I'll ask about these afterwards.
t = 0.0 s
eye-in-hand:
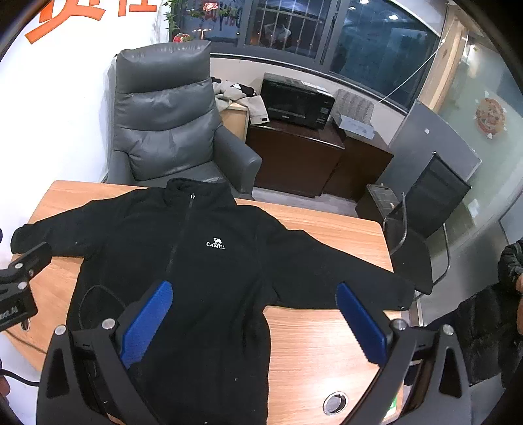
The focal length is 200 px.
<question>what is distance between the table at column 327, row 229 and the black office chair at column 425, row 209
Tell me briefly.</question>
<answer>Looks like 1.081 m.</answer>
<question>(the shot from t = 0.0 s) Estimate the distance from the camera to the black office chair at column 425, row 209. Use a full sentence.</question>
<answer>The black office chair at column 425, row 209 sits about 1.024 m away.</answer>
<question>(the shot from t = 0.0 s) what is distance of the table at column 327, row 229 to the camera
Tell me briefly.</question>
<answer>Roughly 0.598 m from the viewpoint.</answer>
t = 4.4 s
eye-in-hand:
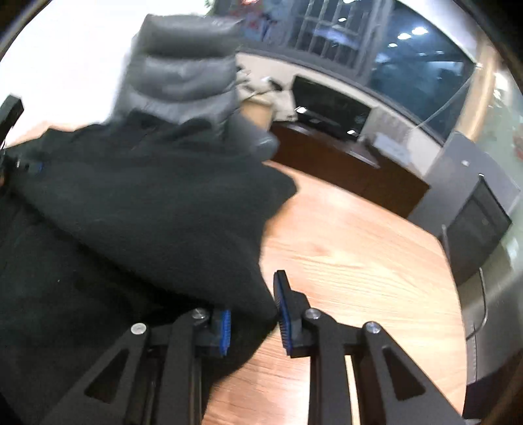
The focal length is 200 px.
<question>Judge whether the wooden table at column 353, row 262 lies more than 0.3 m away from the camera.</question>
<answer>No.</answer>
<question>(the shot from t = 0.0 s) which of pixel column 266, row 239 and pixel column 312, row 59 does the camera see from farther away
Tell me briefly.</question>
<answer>Pixel column 312, row 59 sits farther back.</answer>
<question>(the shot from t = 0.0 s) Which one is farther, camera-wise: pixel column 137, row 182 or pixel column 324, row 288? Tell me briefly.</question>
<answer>Pixel column 137, row 182 is the more distant one.</answer>
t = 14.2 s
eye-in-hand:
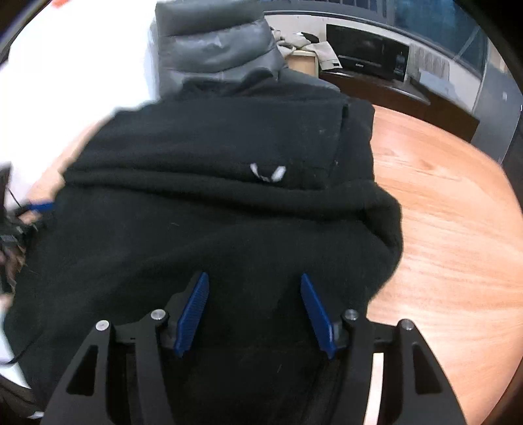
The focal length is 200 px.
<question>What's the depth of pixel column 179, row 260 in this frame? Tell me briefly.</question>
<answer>Maybe 0.147 m.</answer>
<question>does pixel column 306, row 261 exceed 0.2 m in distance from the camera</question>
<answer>No.</answer>
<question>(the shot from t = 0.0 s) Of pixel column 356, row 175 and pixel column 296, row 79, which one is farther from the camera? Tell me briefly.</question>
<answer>It would be pixel column 356, row 175.</answer>
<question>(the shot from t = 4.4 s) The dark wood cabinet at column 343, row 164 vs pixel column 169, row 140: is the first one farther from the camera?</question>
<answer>Yes.</answer>
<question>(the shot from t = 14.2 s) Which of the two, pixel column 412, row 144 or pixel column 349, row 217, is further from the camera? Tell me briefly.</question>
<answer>Pixel column 412, row 144 is further.</answer>
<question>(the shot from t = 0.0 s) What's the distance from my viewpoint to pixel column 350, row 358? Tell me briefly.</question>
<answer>It's roughly 0.372 m from the lens.</answer>
